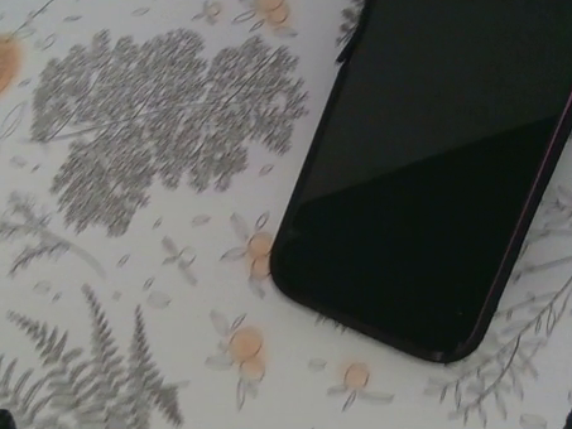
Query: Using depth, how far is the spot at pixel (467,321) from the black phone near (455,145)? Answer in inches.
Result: Looks like 2.2 inches.
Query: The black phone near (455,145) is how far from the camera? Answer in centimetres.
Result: Depth: 17.5 centimetres.
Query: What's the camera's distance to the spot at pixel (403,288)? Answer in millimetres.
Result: Roughly 175 millimetres.
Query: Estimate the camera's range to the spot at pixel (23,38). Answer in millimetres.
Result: Roughly 258 millimetres from the viewpoint.
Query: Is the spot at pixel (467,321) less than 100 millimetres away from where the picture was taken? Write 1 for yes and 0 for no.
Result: 0
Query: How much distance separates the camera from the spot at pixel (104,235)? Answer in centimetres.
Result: Estimated at 22.7 centimetres.
